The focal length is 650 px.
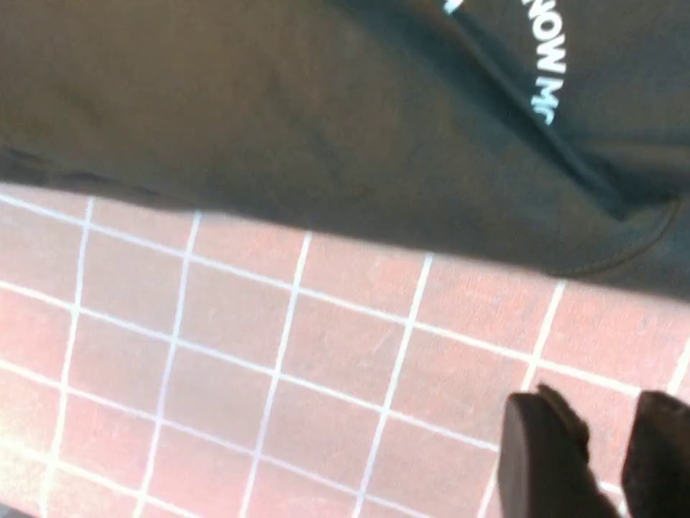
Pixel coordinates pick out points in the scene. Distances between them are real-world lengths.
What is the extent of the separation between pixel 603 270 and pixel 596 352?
3.2 centimetres

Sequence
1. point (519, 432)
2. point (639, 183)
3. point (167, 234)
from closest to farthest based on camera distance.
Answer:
point (519, 432), point (639, 183), point (167, 234)

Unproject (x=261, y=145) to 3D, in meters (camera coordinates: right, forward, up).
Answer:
(-0.032, 0.256, 0.044)

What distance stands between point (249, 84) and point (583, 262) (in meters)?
0.141

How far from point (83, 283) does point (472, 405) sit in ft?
0.576

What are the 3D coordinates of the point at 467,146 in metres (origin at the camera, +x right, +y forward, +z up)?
(0.044, 0.236, 0.041)

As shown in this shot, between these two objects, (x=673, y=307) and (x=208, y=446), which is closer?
(x=673, y=307)

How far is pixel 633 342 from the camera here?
0.774ft

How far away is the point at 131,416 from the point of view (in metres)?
0.296

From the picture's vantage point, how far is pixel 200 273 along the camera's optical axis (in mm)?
275

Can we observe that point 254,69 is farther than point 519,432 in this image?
Yes

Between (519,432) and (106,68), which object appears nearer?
(519,432)

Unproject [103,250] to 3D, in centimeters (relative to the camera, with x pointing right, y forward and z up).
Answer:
(-10.5, 28.4, 0.4)

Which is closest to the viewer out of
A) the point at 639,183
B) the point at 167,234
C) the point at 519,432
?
the point at 519,432

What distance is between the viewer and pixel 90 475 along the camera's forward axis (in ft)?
1.009

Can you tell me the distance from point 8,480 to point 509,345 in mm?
251

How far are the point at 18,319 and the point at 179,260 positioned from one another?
89mm

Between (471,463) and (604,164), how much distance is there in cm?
12.5

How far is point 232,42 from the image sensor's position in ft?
0.825

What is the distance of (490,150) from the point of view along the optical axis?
23.4cm

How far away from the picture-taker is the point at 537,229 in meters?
0.234

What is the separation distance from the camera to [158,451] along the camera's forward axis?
11.64 inches

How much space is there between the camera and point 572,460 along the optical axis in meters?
0.090
